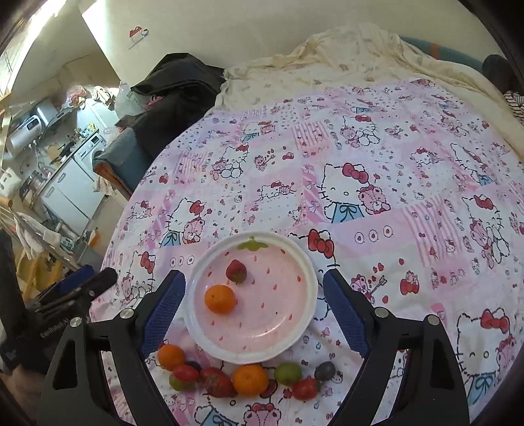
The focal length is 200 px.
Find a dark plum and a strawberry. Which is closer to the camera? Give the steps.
Dark plum: at (325, 370), depth ~ 16.7 cm
Strawberry: at (236, 271), depth ~ 28.7 cm
Compare the depths: 16.7 < 28.7
Closer to the camera: dark plum
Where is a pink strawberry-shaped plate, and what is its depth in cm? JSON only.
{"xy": [282, 321], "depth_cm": 24.0}
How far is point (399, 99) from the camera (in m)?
0.427
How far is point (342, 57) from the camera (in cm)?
79.2
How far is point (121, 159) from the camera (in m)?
0.486
